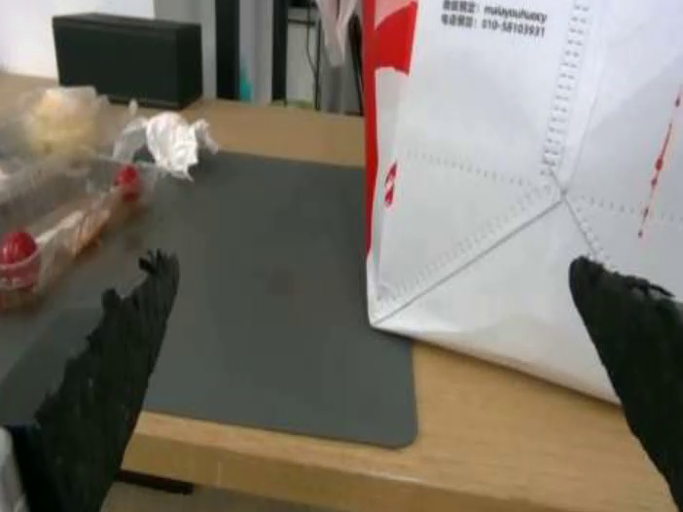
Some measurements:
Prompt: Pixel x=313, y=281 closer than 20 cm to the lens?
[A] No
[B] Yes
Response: [A]

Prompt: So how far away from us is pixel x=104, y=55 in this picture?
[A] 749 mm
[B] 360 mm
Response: [A]

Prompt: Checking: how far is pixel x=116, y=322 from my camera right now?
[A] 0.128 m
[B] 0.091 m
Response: [B]

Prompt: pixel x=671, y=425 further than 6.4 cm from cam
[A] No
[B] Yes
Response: [B]

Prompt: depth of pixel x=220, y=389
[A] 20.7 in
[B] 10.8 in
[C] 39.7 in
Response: [B]

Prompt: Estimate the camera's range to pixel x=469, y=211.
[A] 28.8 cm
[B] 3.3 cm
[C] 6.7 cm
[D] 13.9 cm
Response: [A]

